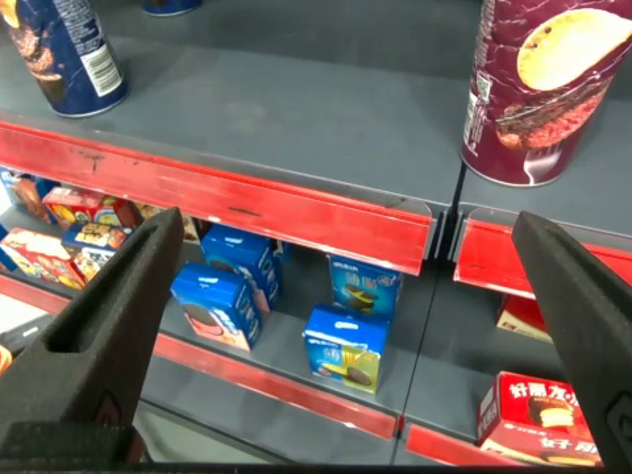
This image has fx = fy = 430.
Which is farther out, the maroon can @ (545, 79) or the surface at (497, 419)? The surface at (497, 419)
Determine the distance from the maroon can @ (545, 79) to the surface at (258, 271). Around 449mm
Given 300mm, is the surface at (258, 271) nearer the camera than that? No
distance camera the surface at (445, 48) Around 376mm
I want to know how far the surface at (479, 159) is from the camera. Around 261mm
